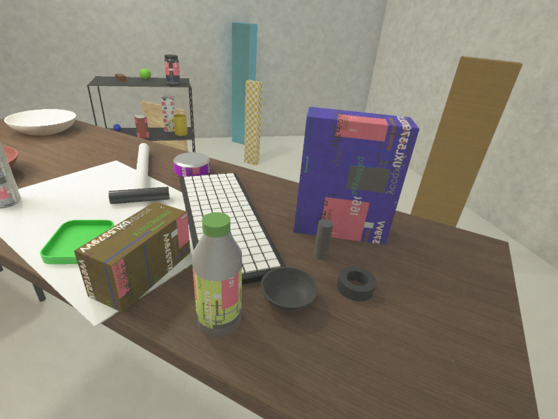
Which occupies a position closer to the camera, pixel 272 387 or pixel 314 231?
pixel 272 387

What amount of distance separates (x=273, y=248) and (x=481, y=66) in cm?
155.1

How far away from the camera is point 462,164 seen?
1.754m

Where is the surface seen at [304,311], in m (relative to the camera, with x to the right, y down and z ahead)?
(0.035, 0.140, 0.455)

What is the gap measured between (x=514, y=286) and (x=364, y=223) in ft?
0.827

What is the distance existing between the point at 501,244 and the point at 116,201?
742mm

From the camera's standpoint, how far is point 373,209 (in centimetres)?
57.0

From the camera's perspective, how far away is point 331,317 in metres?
0.450

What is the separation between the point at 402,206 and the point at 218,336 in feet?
8.329

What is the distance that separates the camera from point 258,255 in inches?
20.71

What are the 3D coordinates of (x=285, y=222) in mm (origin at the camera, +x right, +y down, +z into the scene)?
(13, 25, 645)

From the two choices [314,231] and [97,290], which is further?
[314,231]

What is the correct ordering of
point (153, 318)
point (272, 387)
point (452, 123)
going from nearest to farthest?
point (272, 387) < point (153, 318) < point (452, 123)

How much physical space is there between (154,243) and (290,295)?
20.2 centimetres

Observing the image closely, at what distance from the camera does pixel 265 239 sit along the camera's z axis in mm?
563

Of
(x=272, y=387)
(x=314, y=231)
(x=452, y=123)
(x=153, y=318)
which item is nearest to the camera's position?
(x=272, y=387)

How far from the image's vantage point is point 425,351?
0.414m

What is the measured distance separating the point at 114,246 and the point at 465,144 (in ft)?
5.832

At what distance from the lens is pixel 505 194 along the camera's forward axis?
2.426 metres

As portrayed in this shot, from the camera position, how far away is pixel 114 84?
1.721 m

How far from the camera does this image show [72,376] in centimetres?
130.5

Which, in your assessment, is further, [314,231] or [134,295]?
[314,231]

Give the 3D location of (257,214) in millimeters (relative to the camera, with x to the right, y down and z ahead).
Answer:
(-42, 10, 635)
